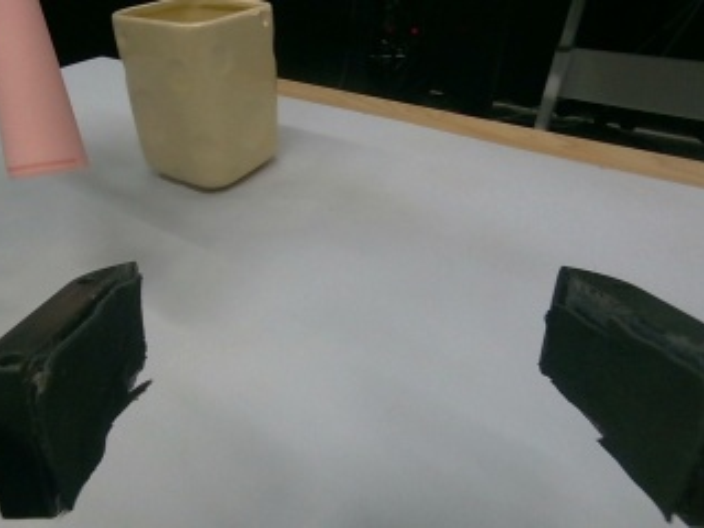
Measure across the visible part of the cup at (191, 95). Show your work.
Physical size: about 9.8 cm
Endpoints: (130, 95), (276, 95)
Apparent size = 276 - 130 = 146 px
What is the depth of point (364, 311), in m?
0.241
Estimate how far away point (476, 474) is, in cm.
17.3
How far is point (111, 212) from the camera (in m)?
0.323
